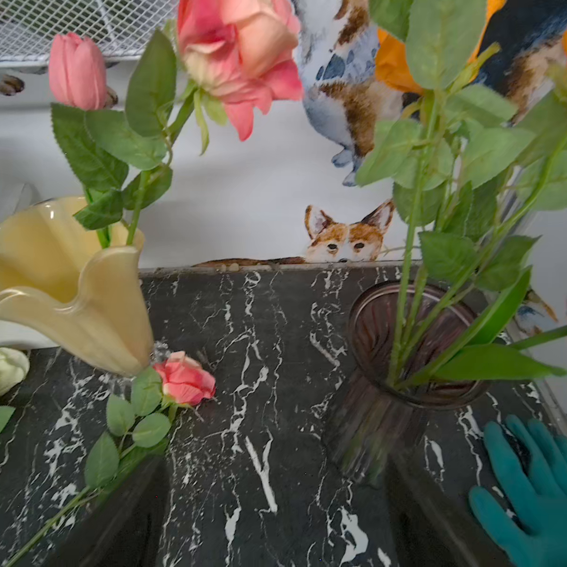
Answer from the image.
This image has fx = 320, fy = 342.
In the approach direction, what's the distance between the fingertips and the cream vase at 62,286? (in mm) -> 237 mm
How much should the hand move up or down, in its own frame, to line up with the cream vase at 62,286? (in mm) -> Down by 61 mm
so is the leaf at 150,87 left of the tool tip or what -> Yes
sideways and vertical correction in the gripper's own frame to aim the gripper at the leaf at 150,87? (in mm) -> Left by 71 mm, up by 101 mm
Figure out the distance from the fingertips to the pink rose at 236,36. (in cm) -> 16.1 cm
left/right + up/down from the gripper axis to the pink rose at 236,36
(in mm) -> Left by 24 mm, up by 117 mm
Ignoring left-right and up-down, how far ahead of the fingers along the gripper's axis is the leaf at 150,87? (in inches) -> 5.0 in
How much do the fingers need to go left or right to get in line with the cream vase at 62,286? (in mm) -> Left by 234 mm
